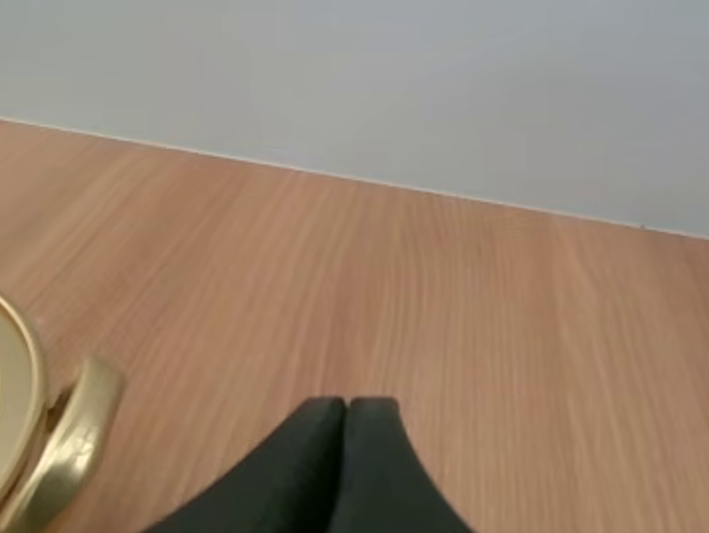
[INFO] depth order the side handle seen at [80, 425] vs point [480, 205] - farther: point [480, 205]
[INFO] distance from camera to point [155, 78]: 49.0 cm
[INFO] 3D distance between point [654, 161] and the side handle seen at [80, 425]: 38.4 cm
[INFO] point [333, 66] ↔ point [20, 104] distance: 21.0 cm
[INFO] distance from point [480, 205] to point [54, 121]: 28.3 cm
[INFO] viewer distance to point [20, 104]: 51.8 cm
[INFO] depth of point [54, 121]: 52.1 cm
